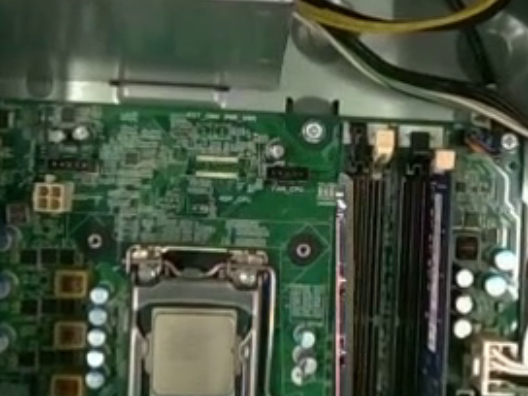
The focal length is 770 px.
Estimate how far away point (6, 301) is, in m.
0.28
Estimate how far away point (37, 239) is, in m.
0.28
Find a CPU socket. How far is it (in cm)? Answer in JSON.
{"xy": [198, 297], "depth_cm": 27.3}
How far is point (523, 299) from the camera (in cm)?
29.5
